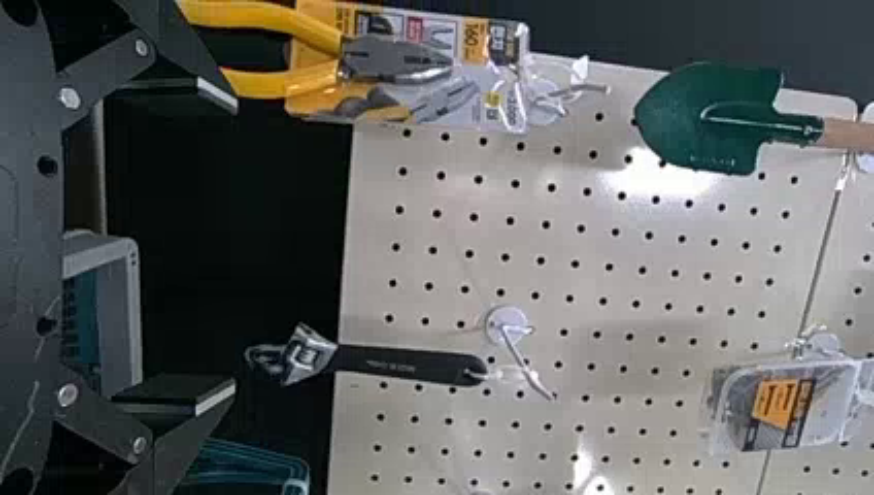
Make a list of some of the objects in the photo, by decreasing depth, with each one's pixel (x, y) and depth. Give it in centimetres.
1. white pegboard hook: [508, 324], 35.8 cm
2. black adjustable wrench: [306, 353], 31.3 cm
3. clear plastic package: [823, 399], 29.6 cm
4. green garden trowel: [706, 116], 25.8 cm
5. clear plastic package: [483, 91], 25.6 cm
6. yellow pliers: [367, 58], 24.0 cm

